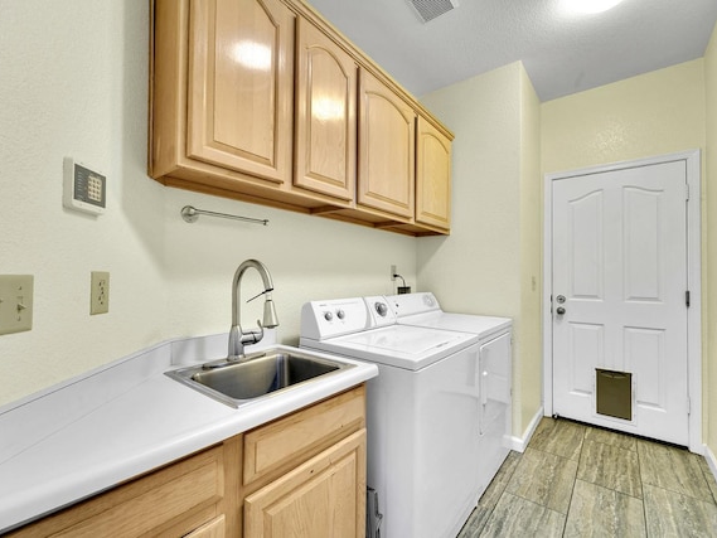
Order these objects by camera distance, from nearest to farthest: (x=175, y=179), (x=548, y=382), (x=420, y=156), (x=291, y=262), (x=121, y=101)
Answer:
(x=121, y=101), (x=175, y=179), (x=291, y=262), (x=420, y=156), (x=548, y=382)

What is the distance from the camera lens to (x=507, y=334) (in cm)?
218

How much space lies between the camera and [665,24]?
6.48ft

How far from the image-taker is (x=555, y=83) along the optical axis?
102 inches

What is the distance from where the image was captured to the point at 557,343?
2.77 m

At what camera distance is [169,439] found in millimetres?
690

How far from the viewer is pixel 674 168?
2.36 metres

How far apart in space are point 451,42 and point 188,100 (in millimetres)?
1775

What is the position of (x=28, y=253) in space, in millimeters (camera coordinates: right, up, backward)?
(-688, 31, -687)

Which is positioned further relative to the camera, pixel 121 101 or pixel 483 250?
pixel 483 250

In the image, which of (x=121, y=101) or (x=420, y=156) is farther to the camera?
(x=420, y=156)

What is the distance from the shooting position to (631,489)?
1877mm

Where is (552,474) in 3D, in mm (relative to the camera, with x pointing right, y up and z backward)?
(1155, -1225, -2010)

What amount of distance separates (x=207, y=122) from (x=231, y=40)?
0.31 meters

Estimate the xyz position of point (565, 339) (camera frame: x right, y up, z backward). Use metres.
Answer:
(1.68, -0.57, -2.74)

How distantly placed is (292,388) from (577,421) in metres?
2.71

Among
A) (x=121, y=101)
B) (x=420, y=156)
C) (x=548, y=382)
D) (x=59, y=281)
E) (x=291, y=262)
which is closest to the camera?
(x=59, y=281)

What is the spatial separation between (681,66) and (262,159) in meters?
2.97

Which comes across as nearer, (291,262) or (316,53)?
(316,53)

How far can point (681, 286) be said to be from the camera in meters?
2.32

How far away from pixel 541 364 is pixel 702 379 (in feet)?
3.09

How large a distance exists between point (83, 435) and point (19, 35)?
0.83m

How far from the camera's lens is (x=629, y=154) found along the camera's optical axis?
2526mm
